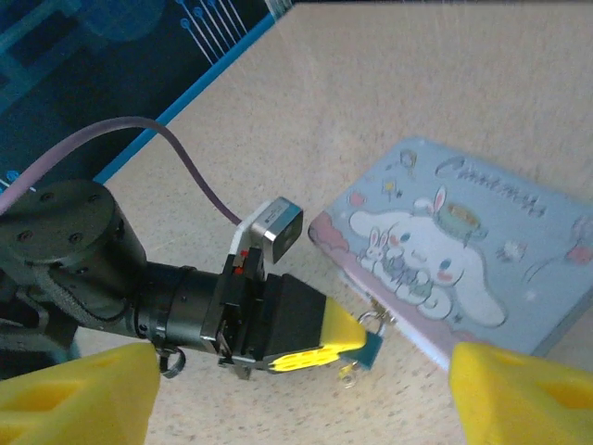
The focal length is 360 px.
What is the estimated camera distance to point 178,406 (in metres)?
0.342

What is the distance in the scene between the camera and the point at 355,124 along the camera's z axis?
1.540 ft

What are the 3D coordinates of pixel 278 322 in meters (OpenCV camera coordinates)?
(-0.013, 0.063, 0.239)

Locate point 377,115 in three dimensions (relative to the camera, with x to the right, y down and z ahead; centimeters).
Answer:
(10.2, -14.1, 46.2)

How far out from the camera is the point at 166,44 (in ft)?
2.349

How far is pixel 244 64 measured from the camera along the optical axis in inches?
28.05

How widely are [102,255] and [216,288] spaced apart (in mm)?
68

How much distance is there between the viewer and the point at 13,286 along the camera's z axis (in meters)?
0.223

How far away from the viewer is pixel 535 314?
0.198 meters

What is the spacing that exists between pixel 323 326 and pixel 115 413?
0.579ft

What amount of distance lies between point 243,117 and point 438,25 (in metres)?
0.323

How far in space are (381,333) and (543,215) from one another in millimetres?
149

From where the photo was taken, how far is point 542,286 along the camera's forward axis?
205mm

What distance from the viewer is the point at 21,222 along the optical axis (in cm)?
19.3

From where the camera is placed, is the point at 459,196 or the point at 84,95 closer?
the point at 459,196

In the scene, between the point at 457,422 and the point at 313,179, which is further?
the point at 313,179

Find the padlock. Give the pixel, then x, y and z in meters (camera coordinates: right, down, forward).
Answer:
[372, 348], at (0.052, 0.086, 0.254)

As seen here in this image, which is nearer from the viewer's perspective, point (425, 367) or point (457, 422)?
point (457, 422)
